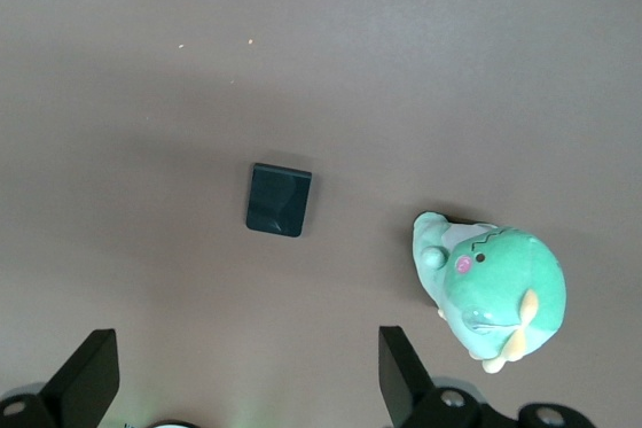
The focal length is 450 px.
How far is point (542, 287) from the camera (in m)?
0.37
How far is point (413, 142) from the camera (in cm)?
52.2
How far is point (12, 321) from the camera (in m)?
0.66
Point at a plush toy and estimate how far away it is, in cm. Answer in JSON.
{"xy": [495, 281], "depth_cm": 37.9}
